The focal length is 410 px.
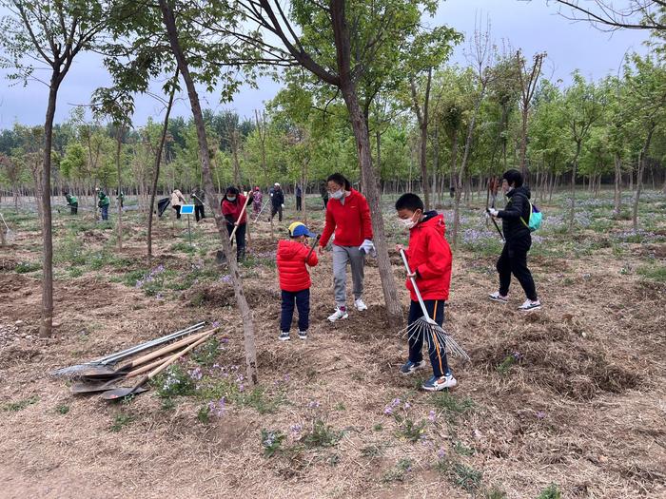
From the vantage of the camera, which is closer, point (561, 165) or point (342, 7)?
point (342, 7)

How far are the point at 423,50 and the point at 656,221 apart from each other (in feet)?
39.8

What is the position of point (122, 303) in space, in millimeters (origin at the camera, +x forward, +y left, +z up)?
(7133, 3660, -942)

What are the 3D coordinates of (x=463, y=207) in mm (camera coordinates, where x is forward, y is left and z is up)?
(25609, -8157, 2610)

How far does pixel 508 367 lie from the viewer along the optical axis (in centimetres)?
410

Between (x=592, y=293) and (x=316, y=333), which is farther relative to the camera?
(x=592, y=293)

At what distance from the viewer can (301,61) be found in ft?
16.6

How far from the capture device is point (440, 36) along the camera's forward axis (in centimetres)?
791

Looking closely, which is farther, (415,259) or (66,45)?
(66,45)

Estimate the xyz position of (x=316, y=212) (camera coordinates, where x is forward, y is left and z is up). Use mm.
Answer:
(26000, 1054, 2349)

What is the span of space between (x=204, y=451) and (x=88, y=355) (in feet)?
8.96

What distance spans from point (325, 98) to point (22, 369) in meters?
7.11

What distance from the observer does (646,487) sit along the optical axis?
261 centimetres

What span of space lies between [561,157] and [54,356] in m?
26.8

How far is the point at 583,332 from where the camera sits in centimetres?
477

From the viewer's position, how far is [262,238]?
1518cm

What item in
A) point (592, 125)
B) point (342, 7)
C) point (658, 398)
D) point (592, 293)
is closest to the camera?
point (658, 398)

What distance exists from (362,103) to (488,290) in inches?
209

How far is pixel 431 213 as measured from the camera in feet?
13.2

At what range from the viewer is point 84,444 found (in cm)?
345

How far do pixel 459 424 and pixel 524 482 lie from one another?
26.7 inches

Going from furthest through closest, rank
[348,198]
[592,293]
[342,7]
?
1. [592,293]
2. [348,198]
3. [342,7]

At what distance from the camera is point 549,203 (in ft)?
85.4
